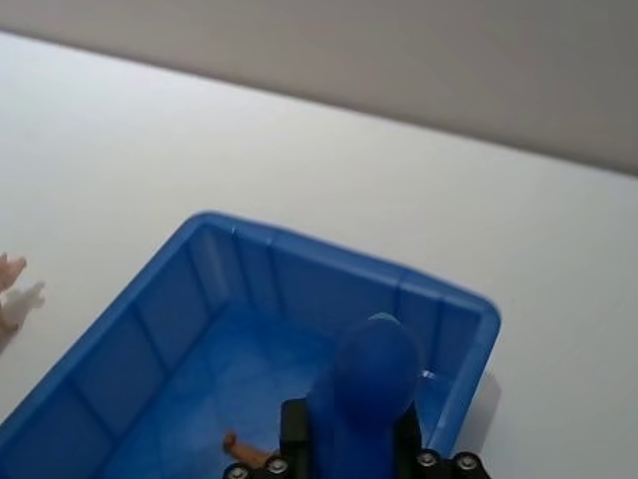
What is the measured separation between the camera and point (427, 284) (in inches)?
11.06

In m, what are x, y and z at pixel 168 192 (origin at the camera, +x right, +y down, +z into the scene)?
(-0.122, -0.037, 0.463)

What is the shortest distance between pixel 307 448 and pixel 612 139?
0.39 m

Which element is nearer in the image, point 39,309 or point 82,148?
point 39,309

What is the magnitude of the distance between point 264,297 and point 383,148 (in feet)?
0.65

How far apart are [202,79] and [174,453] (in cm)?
39.9

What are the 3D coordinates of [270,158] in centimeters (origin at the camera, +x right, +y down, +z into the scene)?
(-4.1, -6.8, 48.4)

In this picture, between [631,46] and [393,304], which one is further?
[631,46]

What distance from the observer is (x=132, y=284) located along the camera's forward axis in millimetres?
295

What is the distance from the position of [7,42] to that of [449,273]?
0.58 meters

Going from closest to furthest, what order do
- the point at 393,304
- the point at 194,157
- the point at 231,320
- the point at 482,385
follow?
the point at 393,304
the point at 482,385
the point at 231,320
the point at 194,157

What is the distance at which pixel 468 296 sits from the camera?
27.3 centimetres

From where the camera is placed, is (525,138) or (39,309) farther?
(525,138)

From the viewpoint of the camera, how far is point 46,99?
1.884 feet

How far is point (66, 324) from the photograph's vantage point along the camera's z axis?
0.38 metres

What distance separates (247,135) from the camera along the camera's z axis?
1.672 ft

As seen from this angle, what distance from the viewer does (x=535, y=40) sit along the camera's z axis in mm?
414

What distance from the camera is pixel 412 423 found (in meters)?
0.16

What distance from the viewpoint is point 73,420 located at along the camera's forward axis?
0.27 m

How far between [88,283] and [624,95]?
407 mm

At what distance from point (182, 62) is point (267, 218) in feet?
0.83

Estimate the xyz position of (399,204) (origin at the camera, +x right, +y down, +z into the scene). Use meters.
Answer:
(0.062, -0.026, 0.435)

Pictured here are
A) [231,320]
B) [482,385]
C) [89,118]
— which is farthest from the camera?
[89,118]
